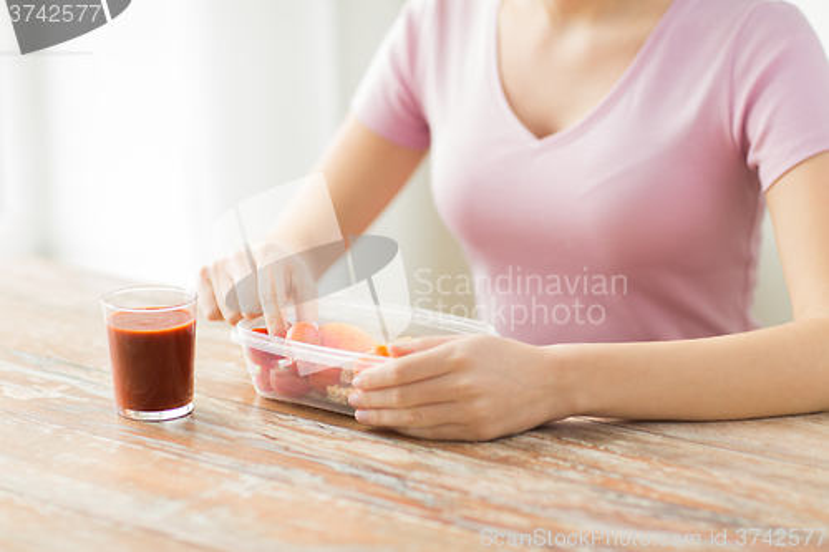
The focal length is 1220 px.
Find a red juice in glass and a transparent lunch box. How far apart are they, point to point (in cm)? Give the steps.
Red juice in glass: at (151, 350), depth ≈ 82.6 cm
Transparent lunch box: at (335, 363), depth ≈ 82.6 cm
Gap in the image plane ≈ 12.5 cm
Depth gap = 82.6 − 82.6 = 0.0 cm
Straight-line distance = √(gap in the image plane² + depth gap²) = √(12.5² + 0.0²) = 12.5 cm
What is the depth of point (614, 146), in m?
1.03
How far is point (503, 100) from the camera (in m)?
1.08
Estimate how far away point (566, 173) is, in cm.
104.5
